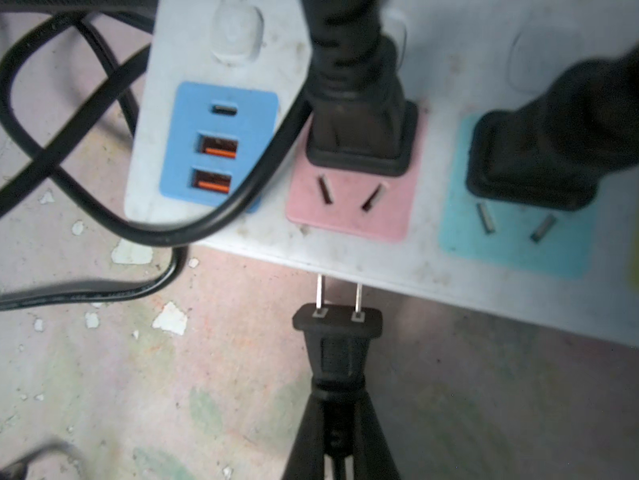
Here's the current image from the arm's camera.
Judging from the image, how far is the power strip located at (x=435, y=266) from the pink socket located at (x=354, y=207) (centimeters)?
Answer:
About 2.5cm.
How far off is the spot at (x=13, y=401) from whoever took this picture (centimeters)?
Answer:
About 13.6cm.
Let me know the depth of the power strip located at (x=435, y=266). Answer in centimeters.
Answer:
About 6.8cm.
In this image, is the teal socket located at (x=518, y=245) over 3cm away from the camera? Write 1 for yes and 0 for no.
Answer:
1
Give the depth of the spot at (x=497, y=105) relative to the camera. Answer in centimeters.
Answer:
About 6.8cm.
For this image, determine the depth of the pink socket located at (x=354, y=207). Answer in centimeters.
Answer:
About 7.2cm.
